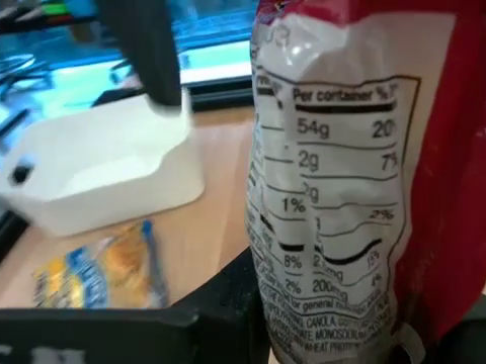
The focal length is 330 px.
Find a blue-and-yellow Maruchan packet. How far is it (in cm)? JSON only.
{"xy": [105, 276], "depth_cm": 27.8}
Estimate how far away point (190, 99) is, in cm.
53.2
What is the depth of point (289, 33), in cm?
5.2
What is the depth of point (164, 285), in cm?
28.8
